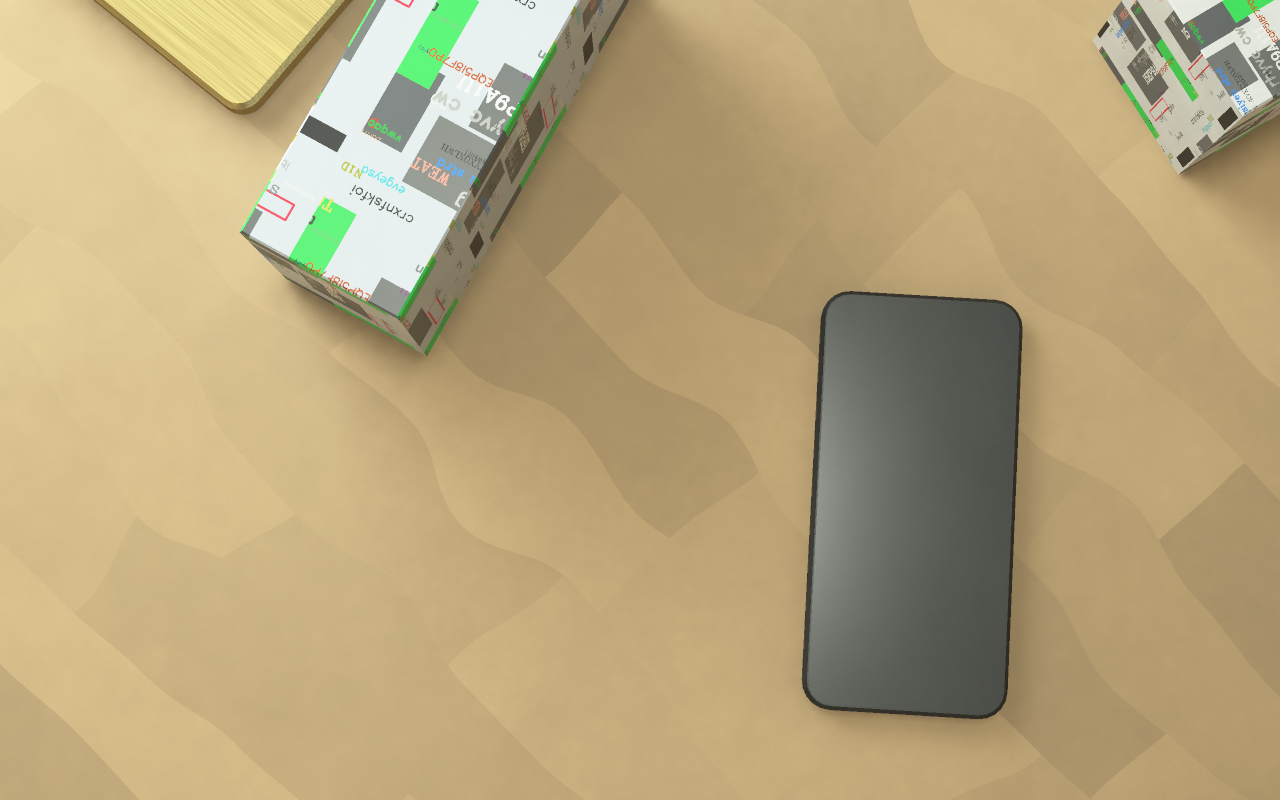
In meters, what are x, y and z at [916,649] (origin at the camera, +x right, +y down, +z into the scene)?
(0.105, 0.094, 0.804)

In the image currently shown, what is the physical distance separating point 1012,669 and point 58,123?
42.8 cm

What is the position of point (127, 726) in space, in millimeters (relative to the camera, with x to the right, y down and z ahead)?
(-195, 124, 810)

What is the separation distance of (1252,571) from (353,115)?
1.247ft

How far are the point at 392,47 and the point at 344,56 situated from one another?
17 mm

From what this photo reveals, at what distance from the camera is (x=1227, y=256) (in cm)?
82.9

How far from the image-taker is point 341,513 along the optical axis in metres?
0.819

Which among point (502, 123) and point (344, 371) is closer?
point (502, 123)

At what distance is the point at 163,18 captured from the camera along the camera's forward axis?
0.830 m

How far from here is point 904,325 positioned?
0.818 m

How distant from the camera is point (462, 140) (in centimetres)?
73.8

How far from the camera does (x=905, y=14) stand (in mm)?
841

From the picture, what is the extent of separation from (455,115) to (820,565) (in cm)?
22.0

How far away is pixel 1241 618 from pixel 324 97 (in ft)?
1.297

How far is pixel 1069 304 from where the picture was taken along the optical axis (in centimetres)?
82.7

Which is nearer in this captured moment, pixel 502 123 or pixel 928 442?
pixel 502 123

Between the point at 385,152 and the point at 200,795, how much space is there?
0.258 m

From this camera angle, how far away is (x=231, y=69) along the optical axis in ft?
2.713

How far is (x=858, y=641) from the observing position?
804 millimetres

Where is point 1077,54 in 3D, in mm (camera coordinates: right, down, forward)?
(172, -136, 838)
